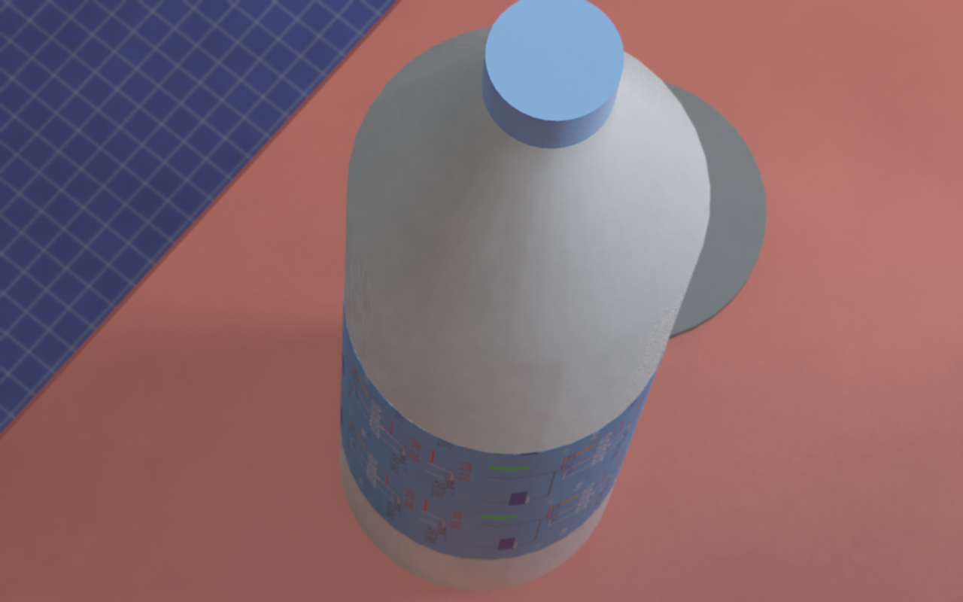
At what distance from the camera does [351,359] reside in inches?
30.16

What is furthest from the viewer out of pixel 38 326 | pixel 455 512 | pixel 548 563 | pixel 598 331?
pixel 38 326

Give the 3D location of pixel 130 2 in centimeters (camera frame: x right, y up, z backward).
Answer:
(-24.1, 20.5, -195.4)

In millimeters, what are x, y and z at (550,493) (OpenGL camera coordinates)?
(19, -53, -793)

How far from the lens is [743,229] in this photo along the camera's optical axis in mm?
933

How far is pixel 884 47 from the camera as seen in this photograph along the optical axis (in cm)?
96.2

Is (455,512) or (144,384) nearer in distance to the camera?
(455,512)

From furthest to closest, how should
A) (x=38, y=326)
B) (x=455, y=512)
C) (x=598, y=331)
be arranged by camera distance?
(x=38, y=326)
(x=455, y=512)
(x=598, y=331)

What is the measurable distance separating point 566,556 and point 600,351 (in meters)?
0.23

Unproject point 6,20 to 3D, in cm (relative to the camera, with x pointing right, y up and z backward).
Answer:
(-32.4, 19.1, -194.4)

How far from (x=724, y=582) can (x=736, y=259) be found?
107mm

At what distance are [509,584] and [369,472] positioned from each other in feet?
0.27

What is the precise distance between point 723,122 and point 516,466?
0.23 meters

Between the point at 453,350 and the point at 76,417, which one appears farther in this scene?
the point at 76,417

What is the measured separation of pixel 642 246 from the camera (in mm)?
663

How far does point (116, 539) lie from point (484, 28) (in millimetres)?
267

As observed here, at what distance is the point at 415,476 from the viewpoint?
79.2 centimetres

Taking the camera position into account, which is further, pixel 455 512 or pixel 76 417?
pixel 76 417

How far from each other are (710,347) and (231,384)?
155mm

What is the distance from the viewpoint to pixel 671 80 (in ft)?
3.13

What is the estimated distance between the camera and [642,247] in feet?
2.17

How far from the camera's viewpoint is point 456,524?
820 mm

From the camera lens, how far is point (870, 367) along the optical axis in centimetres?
92.4
